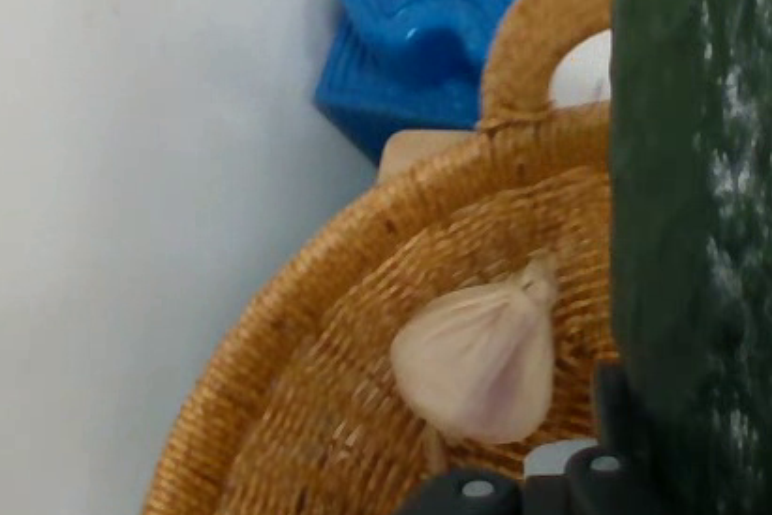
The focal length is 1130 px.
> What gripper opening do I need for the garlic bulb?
about 0.048m
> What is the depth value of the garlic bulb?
about 0.320m
